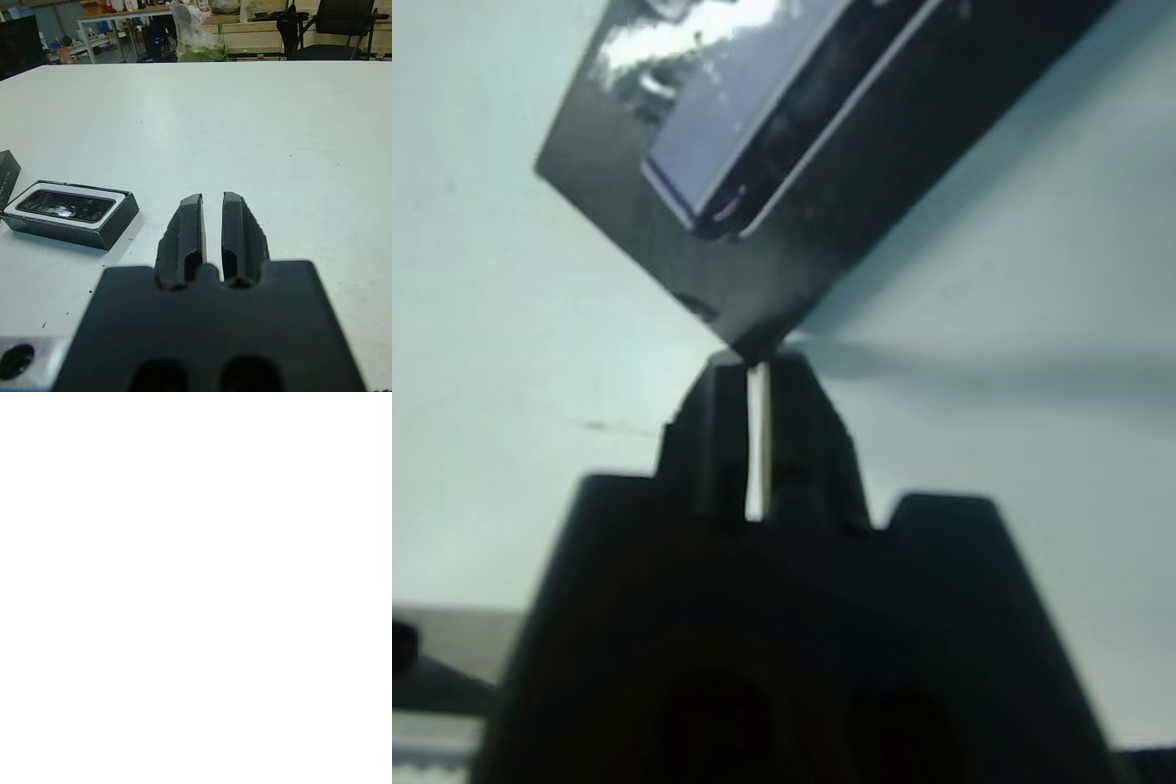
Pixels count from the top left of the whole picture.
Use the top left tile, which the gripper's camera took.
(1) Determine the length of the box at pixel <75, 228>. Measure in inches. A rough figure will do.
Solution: 4in
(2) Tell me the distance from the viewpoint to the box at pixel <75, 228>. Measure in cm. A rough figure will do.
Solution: 18cm
